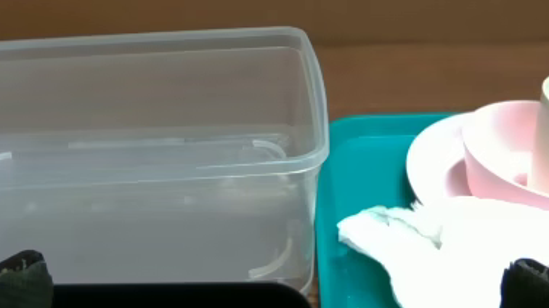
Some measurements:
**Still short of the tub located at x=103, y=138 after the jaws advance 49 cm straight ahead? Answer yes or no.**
no

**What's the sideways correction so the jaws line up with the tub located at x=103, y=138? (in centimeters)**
15.8 cm left

